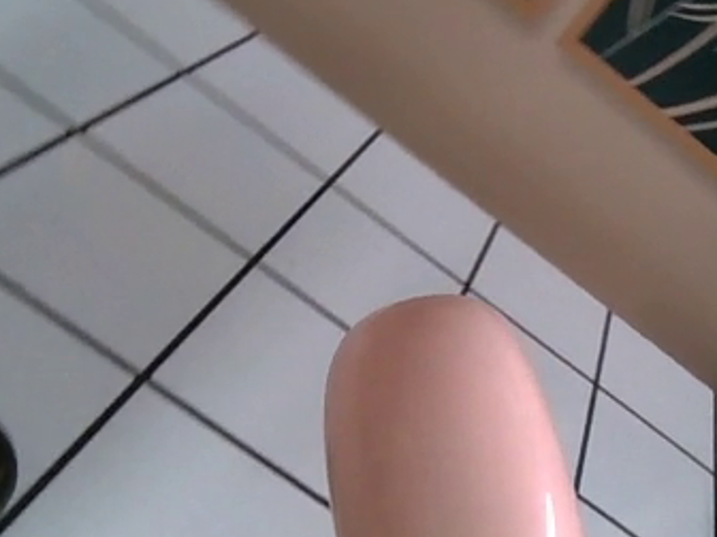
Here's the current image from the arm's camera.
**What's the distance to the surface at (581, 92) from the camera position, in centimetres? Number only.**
58.7

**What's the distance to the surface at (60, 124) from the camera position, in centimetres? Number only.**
41.7

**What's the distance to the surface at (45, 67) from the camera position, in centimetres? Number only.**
44.1

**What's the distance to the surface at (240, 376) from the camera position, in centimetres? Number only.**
36.2

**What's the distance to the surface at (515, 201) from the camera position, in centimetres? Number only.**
63.4

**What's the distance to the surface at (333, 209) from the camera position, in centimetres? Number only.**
48.3

